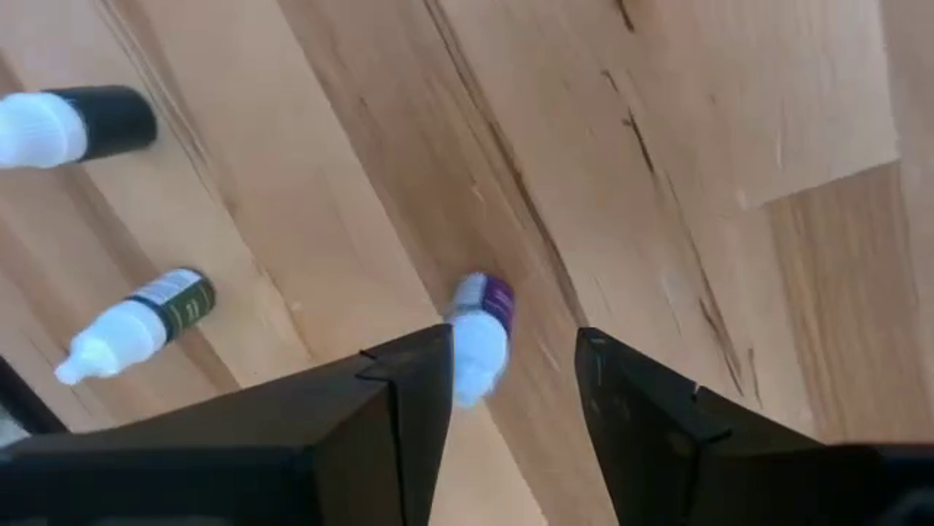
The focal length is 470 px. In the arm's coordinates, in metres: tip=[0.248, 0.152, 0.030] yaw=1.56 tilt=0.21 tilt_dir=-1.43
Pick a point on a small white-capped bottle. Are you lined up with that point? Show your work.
Small white-capped bottle: pixel (143, 322)
Going straight down, the gripper lands at: (538, 275)
Gap right in the picture ≈ -0.114 m
Gap up in the picture ≈ -0.011 m
Picture right, in the arm's axes = (cos(yaw), sin(yaw)) = (cos(1.56), sin(1.56)) = (0.011, 1.000)
Picture up, in the arm's axes = (-sin(yaw), cos(yaw)) = (-1.000, 0.011)
Move = gap right × picture right + gap up × picture up = -0.114 × (0.011, 1.000) + (-0.011) × (-1.000, 0.011) = (0.010, -0.114) m
Target = tip + move = (0.248, 0.152) + (0.010, -0.114) = (0.258, 0.038) m
Length of the move = √(0.010² + (-0.114)²) = 0.114 m
Lined up (within 0.02 m)? 0.114 ≥ 0.02, so no
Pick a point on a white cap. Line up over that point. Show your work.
White cap: pixel (44, 133)
Going straight down, the gripper lands at: (538, 275)
Gap right in the picture ≈ -0.121 m
Gap up in the picture ≈ 0.044 m
Picture right, in the arm's axes = (cos(yaw), sin(yaw)) = (cos(1.56), sin(1.56)) = (0.011, 1.000)
Picture up, in the arm's axes = (-sin(yaw), cos(yaw)) = (-1.000, 0.011)
Move = gap right × picture right + gap up × picture up = -0.121 × (0.011, 1.000) + 0.044 × (-1.000, 0.011) = (-0.045, -0.121) m
Target = tip + move = (0.248, 0.152) + (-0.045, -0.121) = (0.203, 0.031) m
Length of the move = √((-0.045)² + (-0.121)²) = 0.129 m
Lined up to begin with (within 0.02 m)? 0.129 ≥ 0.02, so no
